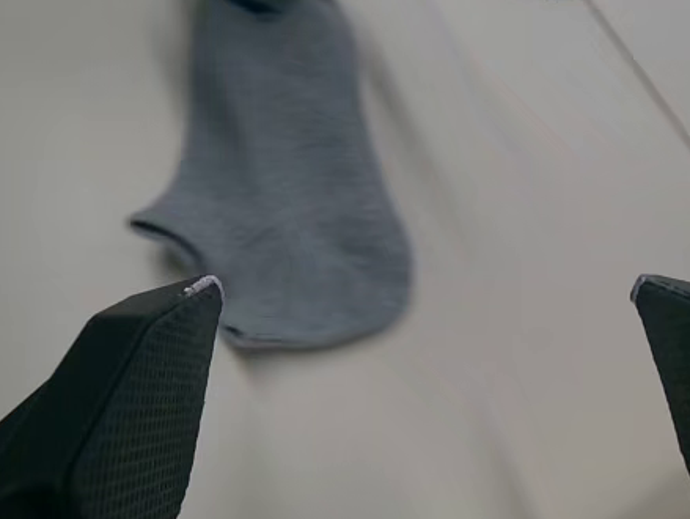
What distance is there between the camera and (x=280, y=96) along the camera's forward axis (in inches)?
11.01

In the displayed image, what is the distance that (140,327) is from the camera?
0.244 feet

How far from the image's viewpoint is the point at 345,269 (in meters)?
0.24

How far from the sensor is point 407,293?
0.24m

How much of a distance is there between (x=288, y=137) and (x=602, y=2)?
0.28m

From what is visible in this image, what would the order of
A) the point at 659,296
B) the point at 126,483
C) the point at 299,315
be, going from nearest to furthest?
1. the point at 126,483
2. the point at 659,296
3. the point at 299,315

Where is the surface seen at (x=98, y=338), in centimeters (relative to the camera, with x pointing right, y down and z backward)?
(-2.8, 0.9, -7.3)

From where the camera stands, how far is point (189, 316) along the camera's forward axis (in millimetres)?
89

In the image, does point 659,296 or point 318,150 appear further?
point 318,150

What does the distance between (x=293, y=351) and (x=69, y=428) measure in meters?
0.16

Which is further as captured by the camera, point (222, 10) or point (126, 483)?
point (222, 10)

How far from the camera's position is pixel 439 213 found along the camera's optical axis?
0.28 m

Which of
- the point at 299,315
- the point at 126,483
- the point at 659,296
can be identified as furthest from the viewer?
the point at 299,315

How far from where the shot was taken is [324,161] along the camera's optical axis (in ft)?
0.88

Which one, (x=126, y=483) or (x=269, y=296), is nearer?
(x=126, y=483)

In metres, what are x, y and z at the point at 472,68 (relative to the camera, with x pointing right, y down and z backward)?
(0.071, -0.105, -0.334)

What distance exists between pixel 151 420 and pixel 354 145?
0.22 m

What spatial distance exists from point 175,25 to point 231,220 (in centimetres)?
11.6

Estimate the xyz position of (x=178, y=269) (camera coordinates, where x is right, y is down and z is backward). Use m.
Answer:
(-0.059, 0.004, -0.225)

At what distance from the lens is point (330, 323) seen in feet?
0.74

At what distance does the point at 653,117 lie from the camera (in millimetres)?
356

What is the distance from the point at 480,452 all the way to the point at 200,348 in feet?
0.49

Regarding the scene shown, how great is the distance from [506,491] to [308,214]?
125 mm
